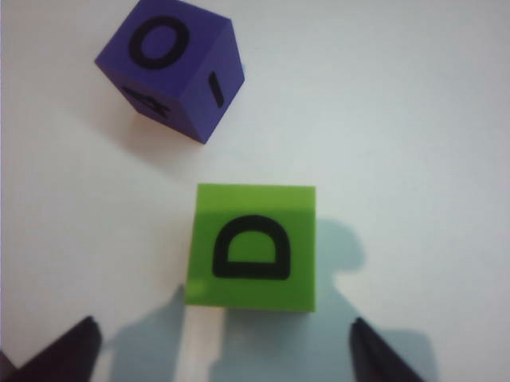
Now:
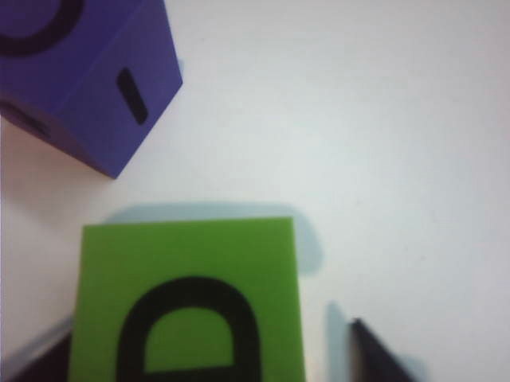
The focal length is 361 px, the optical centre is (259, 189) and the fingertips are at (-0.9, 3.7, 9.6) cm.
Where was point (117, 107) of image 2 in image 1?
[208, 96]
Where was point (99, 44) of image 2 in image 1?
[199, 59]
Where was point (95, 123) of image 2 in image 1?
[196, 105]
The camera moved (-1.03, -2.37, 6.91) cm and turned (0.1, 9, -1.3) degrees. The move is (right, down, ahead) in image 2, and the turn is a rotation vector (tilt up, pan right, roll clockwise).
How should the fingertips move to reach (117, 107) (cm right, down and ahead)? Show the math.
In image 1: (208, 96)
Lens distortion: small
Corrected for the turn = (208, 96) rotated by (-0.1, -9, 1.3) degrees = (151, 92)
Parallax in x = 151 − 117 = 34 px
Pixels from centre = 151 − 259 = -108 px
Depth = (focal length × move right − pixels from centre × move ahead) / parallax = (361 × (-1.03) − (-108) × 6.91) / 34 = (-371.83 − (-746.28)) / 34 = 374.45 / 34 = 11.0 cm
Right of the camera = (x − centre x) × depth / focal length = (117 − 259) × 11.0 / 361 = -4.3 cm
Down from the camera = (y − centre y) × depth / focal length = (107 − 189) × 11.0 / 361 = -2.5 cm
From the fingertips = (right, down, depth) − fingertips = (-4.3, -2.5, 11.0) − (-0.9, 3.7, 9.6) = (-3.4, -6.2, 1.4) cm
Between the fingers? no
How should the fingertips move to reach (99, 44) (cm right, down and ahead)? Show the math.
In image 1: (199, 59)
Lens distortion: small
Corrected for the turn = (199, 59) rotated by (-0.1, -9, 1.3) degrees = (142, 53)
Parallax in x = 142 − 99 = 43 px
Pixels from centre = 142 − 259 = -117 px
Depth = (focal length × move right − pixels from centre × move ahead) / parallax = (361 × (-1.03) − (-117) × 6.91) / 43 = (-371.83 − (-808.47)) / 43 = 436.64 / 43 = 10.2 cm
Right of the camera = (x − centre x) × depth / focal length = (99 − 259) × 10.2 / 361 = -4.5 cm
Down from the camera = (y − centre y) × depth / focal length = (44 − 189) × 10.2 / 361 = -4.1 cm
From the fingertips = (right, down, depth) − fingertips = (-4.5, -4.1, 10.2) − (-0.9, 3.7, 9.6) = (-3.6, -7.8, 0.6) cm
Between the fingers? no
